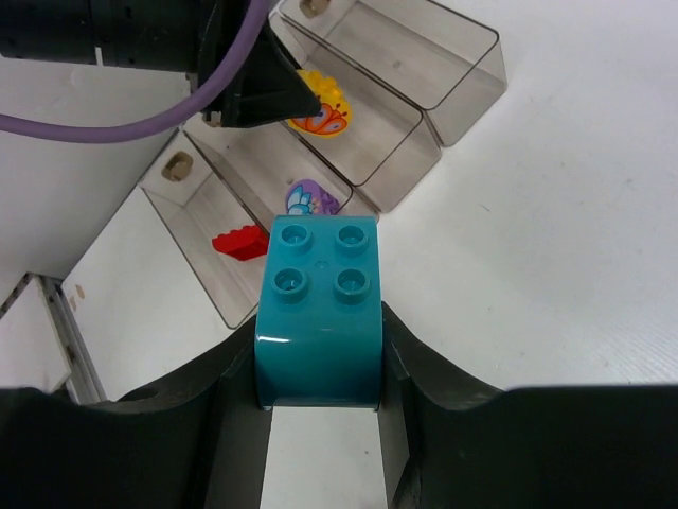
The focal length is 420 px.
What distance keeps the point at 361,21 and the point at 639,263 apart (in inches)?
14.32

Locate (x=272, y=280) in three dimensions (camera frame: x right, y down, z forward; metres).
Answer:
(-0.018, 0.006, 0.112)

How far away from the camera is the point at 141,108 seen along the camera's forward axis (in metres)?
0.605

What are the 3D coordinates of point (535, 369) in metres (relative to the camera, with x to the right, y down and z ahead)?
(0.135, 0.078, 0.289)

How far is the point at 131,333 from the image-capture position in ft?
1.626

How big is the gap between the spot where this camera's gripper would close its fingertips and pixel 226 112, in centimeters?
19.6

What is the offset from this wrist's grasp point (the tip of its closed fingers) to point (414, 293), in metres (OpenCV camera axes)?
(0.066, 0.010, 0.196)

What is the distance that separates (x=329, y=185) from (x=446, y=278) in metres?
0.152

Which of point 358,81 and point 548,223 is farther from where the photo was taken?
point 358,81

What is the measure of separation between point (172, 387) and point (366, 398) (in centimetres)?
5.3

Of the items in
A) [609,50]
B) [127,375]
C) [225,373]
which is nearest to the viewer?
[225,373]

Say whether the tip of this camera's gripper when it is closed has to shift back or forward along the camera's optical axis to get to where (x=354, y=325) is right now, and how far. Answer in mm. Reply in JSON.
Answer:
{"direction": "back", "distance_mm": 41}

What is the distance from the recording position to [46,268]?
2.148 feet

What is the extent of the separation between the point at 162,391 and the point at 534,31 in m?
0.411

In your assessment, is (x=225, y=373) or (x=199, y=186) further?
(x=199, y=186)

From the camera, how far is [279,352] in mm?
106

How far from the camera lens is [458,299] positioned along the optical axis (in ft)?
1.073

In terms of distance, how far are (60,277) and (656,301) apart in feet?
2.550

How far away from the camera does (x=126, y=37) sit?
0.787 feet

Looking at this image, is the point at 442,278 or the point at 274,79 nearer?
the point at 274,79

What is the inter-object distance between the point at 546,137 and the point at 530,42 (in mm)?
94

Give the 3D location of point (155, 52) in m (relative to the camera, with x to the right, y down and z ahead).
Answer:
(-0.113, -0.124, 0.252)

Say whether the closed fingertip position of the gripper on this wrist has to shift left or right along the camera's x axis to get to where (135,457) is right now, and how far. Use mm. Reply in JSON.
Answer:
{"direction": "left", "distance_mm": 20}

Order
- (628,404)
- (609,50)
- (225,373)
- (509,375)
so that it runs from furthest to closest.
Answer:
(609,50) > (509,375) > (225,373) > (628,404)

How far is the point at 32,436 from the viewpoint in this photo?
0.035 metres

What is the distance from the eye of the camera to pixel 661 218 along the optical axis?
278mm

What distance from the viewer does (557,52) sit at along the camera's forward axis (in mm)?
343
